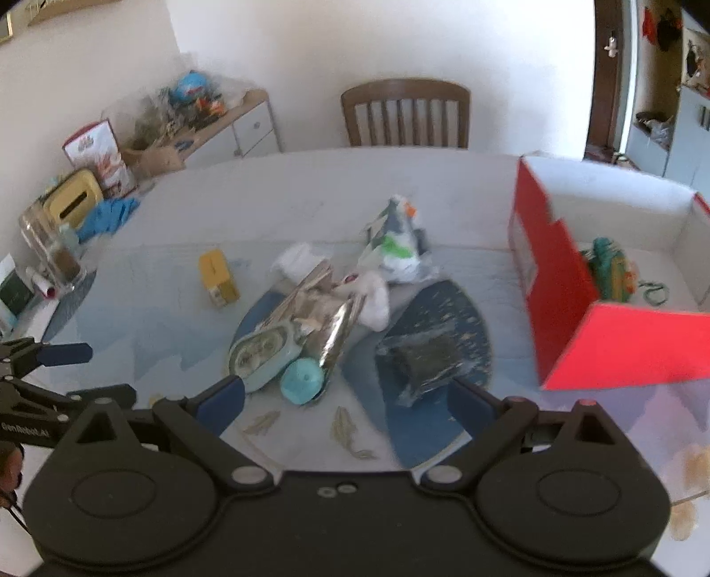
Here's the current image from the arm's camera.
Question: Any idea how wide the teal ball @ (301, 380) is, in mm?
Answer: 34 millimetres.

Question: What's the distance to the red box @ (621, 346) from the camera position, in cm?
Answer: 17.4 centimetres.

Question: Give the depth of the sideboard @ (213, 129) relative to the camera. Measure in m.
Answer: 0.889 metres.

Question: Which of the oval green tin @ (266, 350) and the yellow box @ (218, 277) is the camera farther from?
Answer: The yellow box.

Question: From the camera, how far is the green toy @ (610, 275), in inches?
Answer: 10.0 inches.

